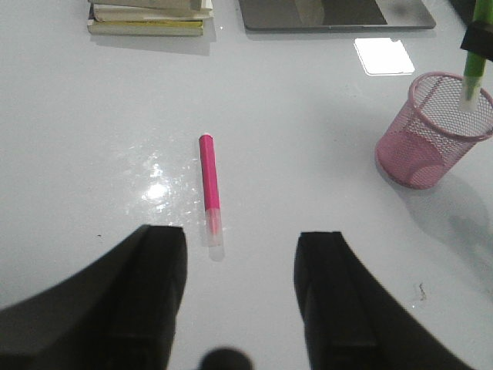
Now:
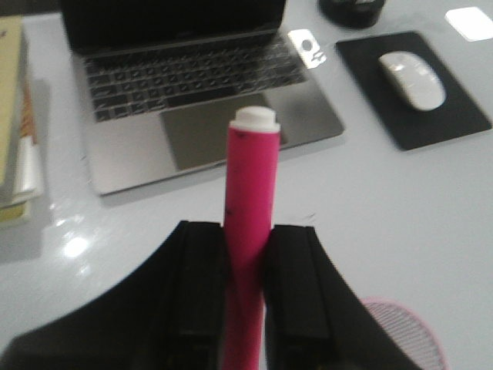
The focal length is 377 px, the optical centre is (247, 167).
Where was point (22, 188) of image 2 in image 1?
[204, 6]
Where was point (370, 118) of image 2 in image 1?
[459, 26]
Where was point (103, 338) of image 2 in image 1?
on the gripper
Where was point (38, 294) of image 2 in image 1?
[206, 73]
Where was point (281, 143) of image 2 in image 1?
[383, 23]
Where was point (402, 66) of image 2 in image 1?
out of view
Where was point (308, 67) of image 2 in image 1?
out of view
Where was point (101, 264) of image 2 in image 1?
[245, 67]
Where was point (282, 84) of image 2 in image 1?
out of view
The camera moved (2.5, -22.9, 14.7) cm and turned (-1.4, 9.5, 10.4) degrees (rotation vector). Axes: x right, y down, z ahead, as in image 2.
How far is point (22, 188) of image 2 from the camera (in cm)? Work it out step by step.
In image 1: (204, 6)
Lens distortion: small
With the camera's turn undone = (204, 6) rotated by (1.4, -9.5, -10.4) degrees = (107, 5)
Parallax in y = 5 - 188 = -183 px
Pixels from centre = 5 - 167 = -162 px
Depth = (focal length * move down - pixels from centre * move ahead) / parallax = (377 * (-22.9) - (-162) * 14.7) / (-183) = (-8633.3 - (-2381.4)) / (-183) = -6251.9 / (-183) = 34.2 cm
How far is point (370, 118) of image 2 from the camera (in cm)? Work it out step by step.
In image 1: (459, 26)
Lens distortion: small
With the camera's turn undone = (459, 26) rotated by (1.4, -9.5, -10.4) degrees = (358, -3)
Parallax in y = -3 - 118 = -121 px
Pixels from centre = -3 - 167 = -170 px
Depth = (focal length * move down - pixels from centre * move ahead) / parallax = (377 * (-22.9) - (-170) * 14.7) / (-121) = (-8633.3 - (-2499)) / (-121) = -6134.3 / (-121) = 50.7 cm
